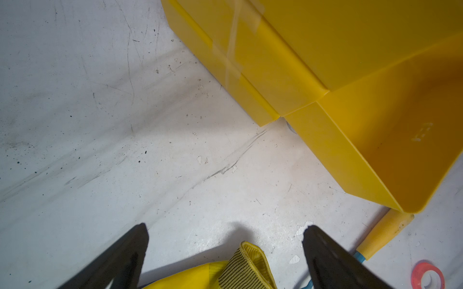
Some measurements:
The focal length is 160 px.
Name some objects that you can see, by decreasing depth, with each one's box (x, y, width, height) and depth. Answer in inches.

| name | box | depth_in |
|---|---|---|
| yellow handled tool | [354, 209, 60, 53] | 10.1 |
| yellow glove | [145, 242, 132, 47] | 8.0 |

